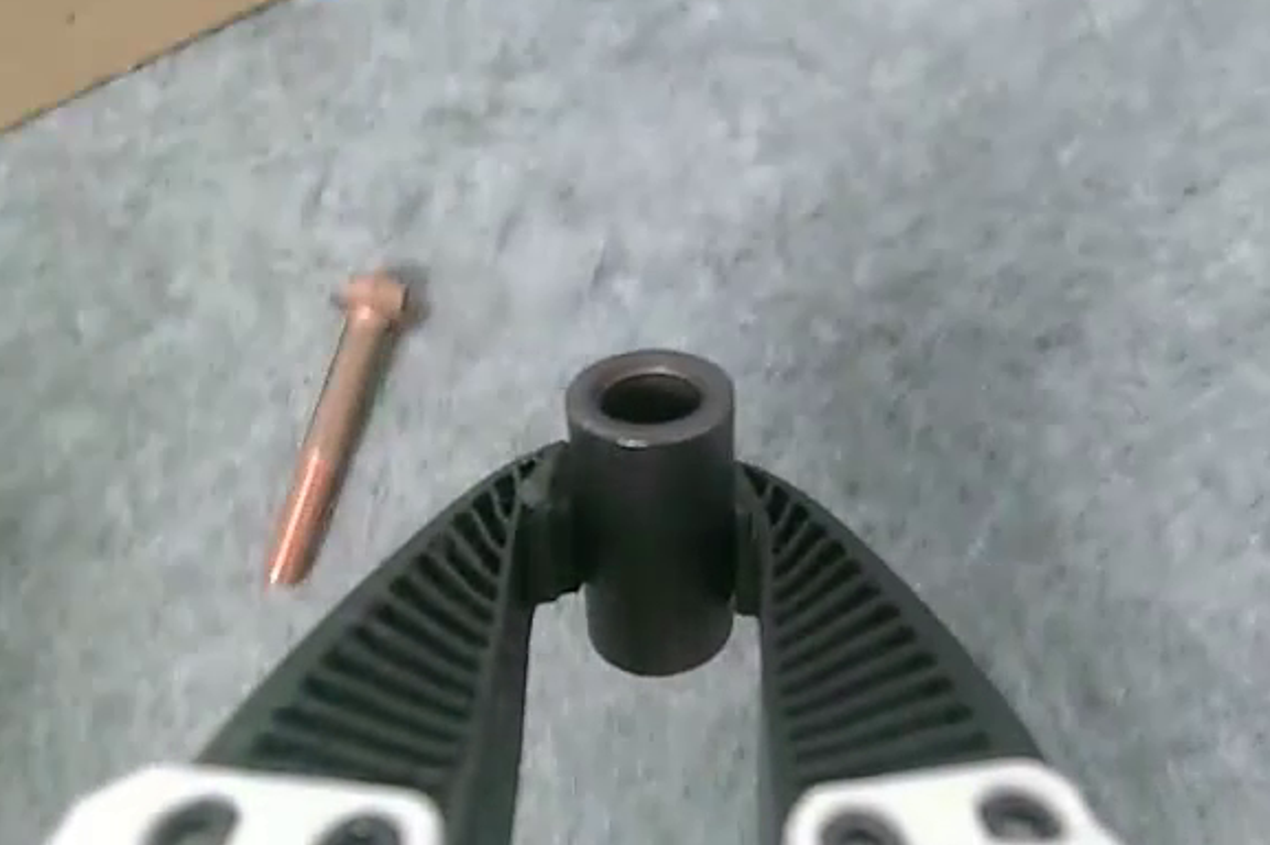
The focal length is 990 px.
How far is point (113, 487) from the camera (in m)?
0.247
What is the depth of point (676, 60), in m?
0.280
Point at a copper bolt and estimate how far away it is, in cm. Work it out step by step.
Pixel: (375, 298)
Endpoints: (269, 584), (383, 274)
Size in the image = √((383 - 269)² + (584 - 274)²) = 330 px
Physical size ≈ 7.7 cm
Distance from the camera = focal length · physical size / size in the image = 990 · 7.7 / 330 = 23.1 cm
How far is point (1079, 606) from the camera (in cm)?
21.3
